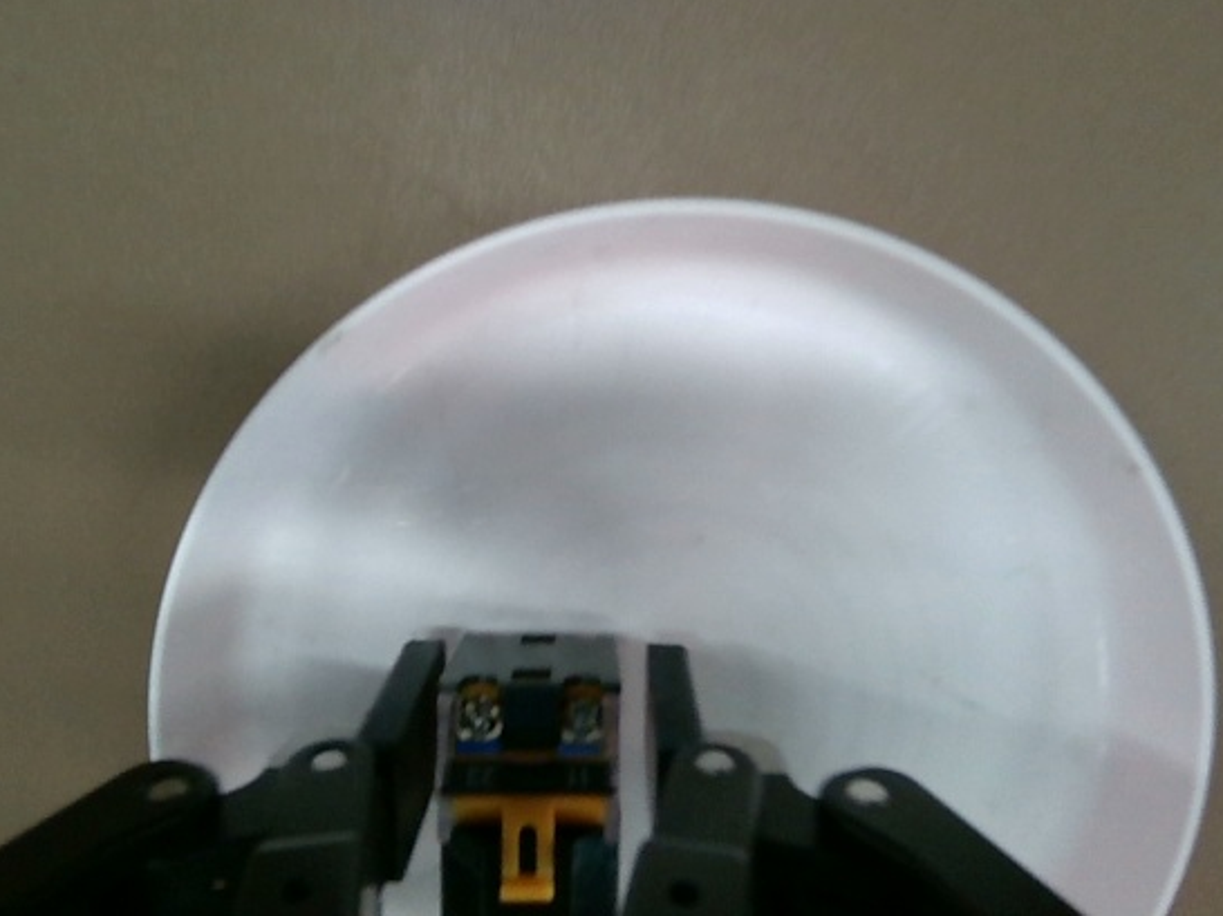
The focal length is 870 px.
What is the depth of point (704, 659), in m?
0.167
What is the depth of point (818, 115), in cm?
16.0
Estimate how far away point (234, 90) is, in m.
0.158
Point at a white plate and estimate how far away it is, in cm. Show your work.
Location: (751, 433)
Edge pixels: (227, 454), (1201, 601)
Size in pixels = √((1201 − 227)² + (601 − 454)²) = 985 px
True size ≈ 16.9 cm
Distance from the camera = focal length × true size / size in pixels = 870 × 16.9 / 985 = 14.9 cm
